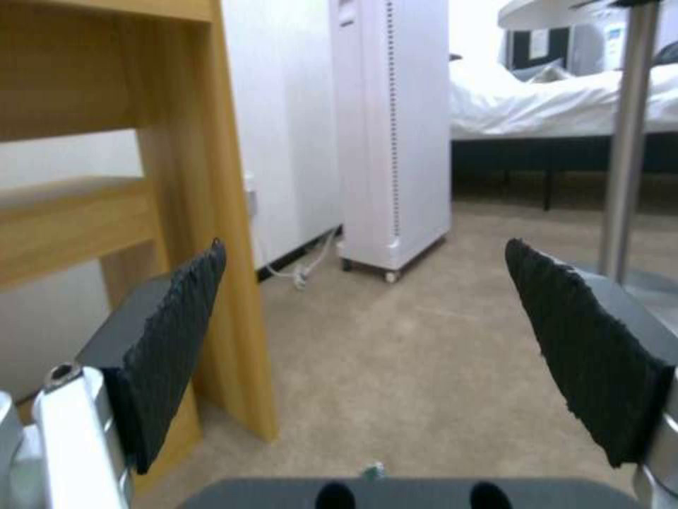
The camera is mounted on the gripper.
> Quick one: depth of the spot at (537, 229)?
1.84m
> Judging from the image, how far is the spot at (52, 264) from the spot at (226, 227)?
0.29m
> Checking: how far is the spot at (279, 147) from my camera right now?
1.67m
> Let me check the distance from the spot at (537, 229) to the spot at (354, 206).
1.06m
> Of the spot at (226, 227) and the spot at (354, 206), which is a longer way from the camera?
the spot at (354, 206)
